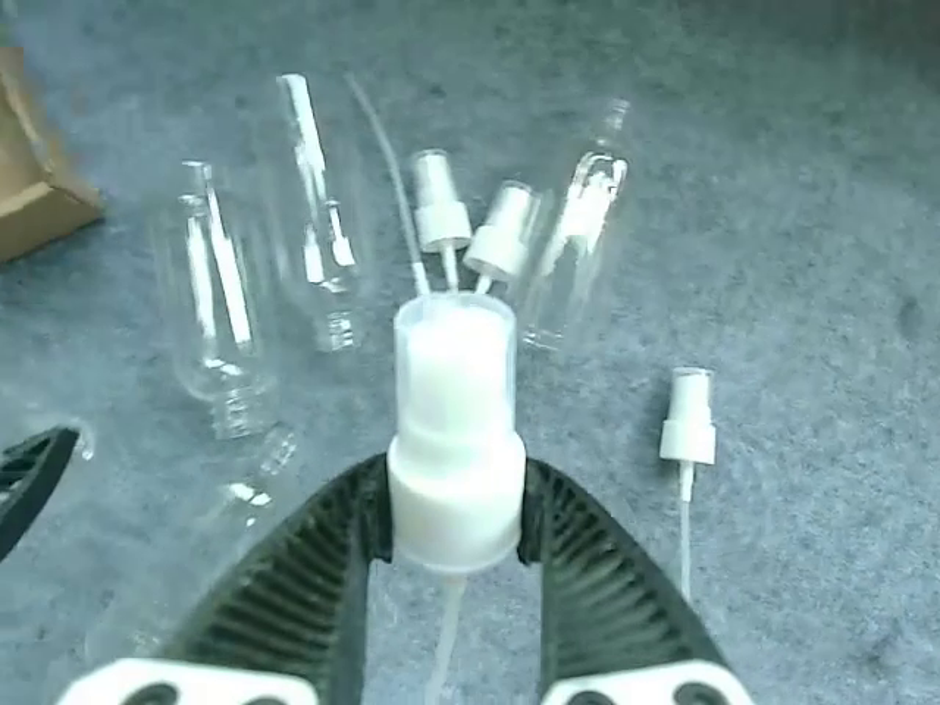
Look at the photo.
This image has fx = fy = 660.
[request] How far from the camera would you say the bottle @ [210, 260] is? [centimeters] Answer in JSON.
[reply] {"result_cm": 29.1}
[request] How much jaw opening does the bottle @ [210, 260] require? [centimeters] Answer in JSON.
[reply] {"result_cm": 4.2}
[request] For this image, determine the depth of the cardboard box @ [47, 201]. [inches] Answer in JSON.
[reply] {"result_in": 9.9}
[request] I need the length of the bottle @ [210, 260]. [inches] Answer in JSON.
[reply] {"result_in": 4.8}
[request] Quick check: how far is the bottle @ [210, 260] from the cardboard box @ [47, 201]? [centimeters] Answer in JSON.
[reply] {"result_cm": 6.3}
